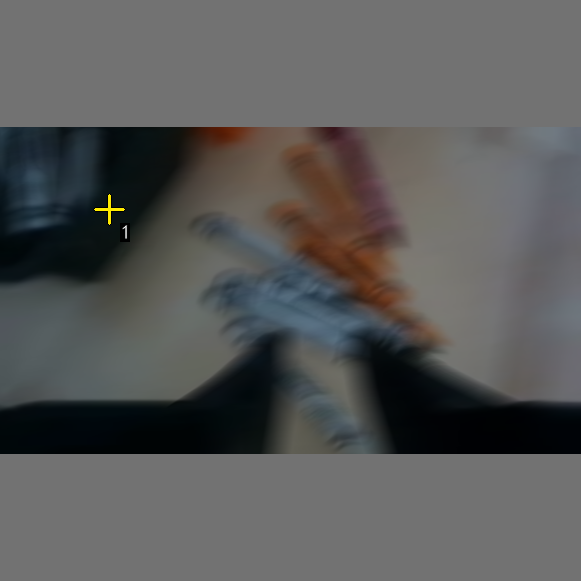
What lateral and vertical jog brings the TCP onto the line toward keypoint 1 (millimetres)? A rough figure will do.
left by 78, up by 46

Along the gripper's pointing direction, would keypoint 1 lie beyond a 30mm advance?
no

